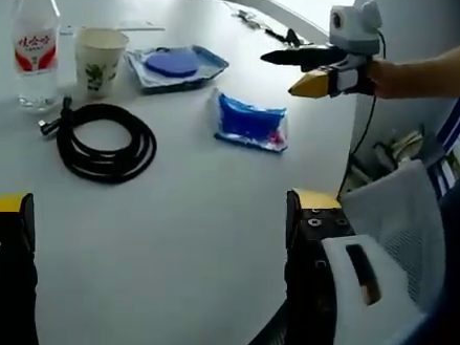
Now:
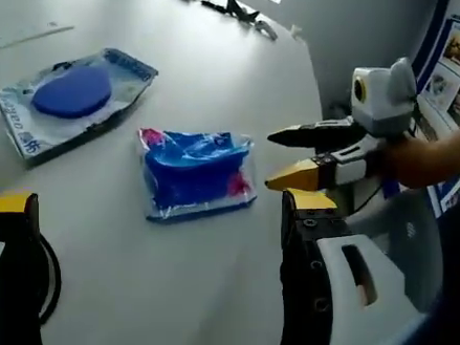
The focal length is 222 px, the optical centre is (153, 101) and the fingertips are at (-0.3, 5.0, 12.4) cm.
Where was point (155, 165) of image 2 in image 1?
[224, 106]
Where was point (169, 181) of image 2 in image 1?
[231, 120]
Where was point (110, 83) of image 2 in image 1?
[197, 64]
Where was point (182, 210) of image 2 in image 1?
[238, 138]
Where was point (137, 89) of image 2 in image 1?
[215, 71]
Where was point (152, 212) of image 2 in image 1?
[219, 131]
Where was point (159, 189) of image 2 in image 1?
[225, 121]
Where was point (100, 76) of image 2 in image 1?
[190, 58]
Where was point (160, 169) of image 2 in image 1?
[227, 110]
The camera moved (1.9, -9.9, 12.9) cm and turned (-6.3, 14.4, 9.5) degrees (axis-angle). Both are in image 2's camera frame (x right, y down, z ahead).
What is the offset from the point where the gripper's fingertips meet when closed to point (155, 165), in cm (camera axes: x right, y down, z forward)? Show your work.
In image 1: (224, 106)
Lens distortion: small
With the camera's turn undone = (224, 106) rotated by (6.3, -14.4, -9.5) degrees = (164, 75)
Disparity in y = 75 - 165 = -90 px
Pixels from centre = 75 - 101 = -26 px
Depth = (focal length · move down - pixels from centre · move ahead) / disparity = (222 · (-9.9) - (-26) · 12.9) / (-90) = (-2197.8 - (-335.4)) / (-90) = -1862.4 / (-90) = 20.7 cm
Right of the camera ≈ 0.2 cm
Down from the camera ≈ 6.2 cm
From the fingertips = (right, down, depth) - fingertips = (0.2, 6.2, 20.7) - (-0.3, 5.0, 12.4) = (0.5, 1.2, 8.3) cm
If I closed now, would that point be between the fingertips? no
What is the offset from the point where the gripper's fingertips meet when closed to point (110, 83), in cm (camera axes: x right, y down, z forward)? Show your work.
In image 1: (197, 64)
Lens distortion: small
With the camera's turn undone = (197, 64) rotated by (6.3, -14.4, -9.5) degrees = (132, 37)
Disparity in y = 37 - 83 = -46 px
Pixels from centre = 37 - 101 = -64 px
Depth = (focal length · move down - pixels from centre · move ahead) / disparity = (222 · (-9.9) - (-64) · 12.9) / (-46) = (-2197.8 - (-825.6)) / (-46) = -1372.2 / (-46) = 29.8 cm
Right of the camera = (x - centre x) · depth / focal length = (110 - 153) · 29.8 / 222 = -5.8 cm
Down from the camera = (y - centre y) · depth / focal length = (83 - 101) · 29.8 / 222 = -2.4 cm
From the fingertips = (right, down, depth) - fingertips = (-5.8, -2.4, 29.8) - (-0.3, 5.0, 12.4) = (-5.5, -7.4, 17.4) cm
If I closed now, would that point be between the fingertips? no
